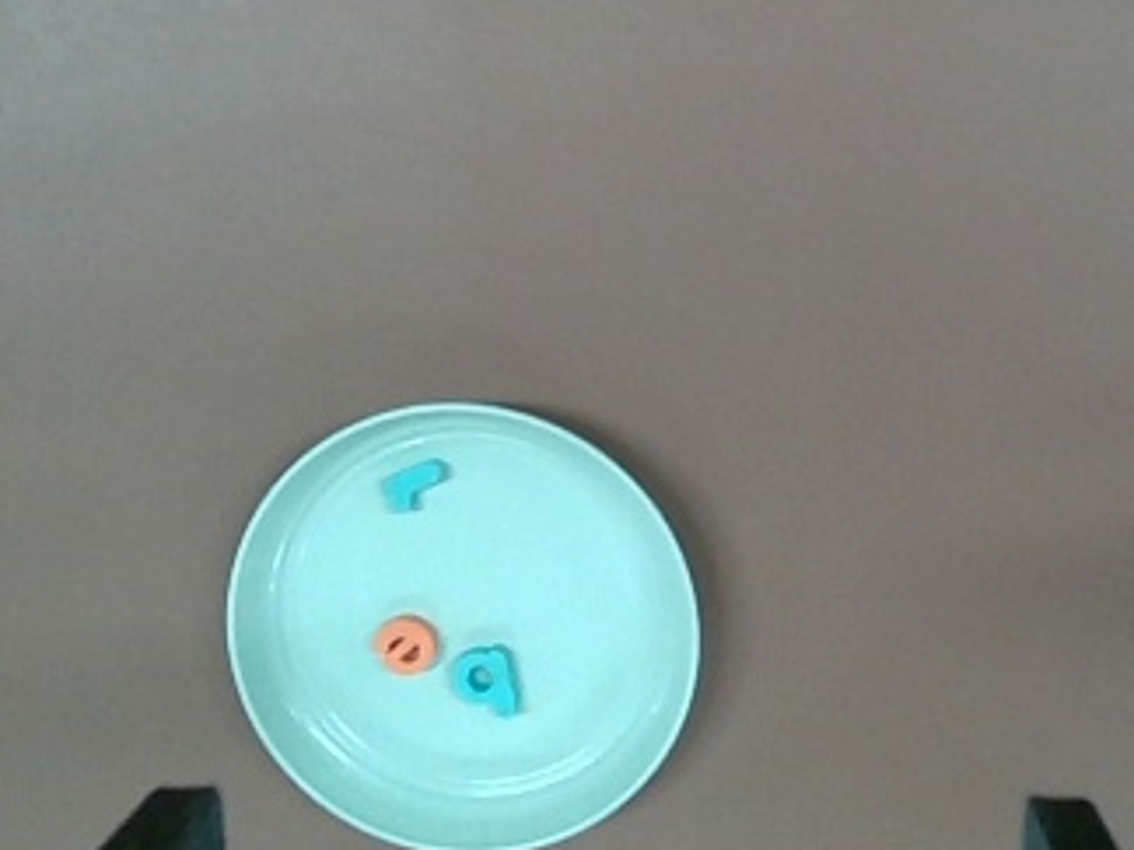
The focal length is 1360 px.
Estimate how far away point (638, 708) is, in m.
0.578
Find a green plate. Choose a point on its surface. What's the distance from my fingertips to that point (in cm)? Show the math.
Where the fingertips would meet: at (637, 827), depth ≈ 16.4 cm
Green plate: at (579, 557), depth ≈ 57.7 cm
Forward = object depth - fingertip depth = 57.7 - 16.4 = 41.3 cm
Right of the fingertips ≈ -5.2 cm
Down from the fingertips ≈ 3.5 cm
Total distance = √(forward² + right² + down²) = √(41.3² + (-5.2)² + 3.5²) = 41.8 cm
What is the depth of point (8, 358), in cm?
57.7
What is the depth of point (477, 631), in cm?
58.3
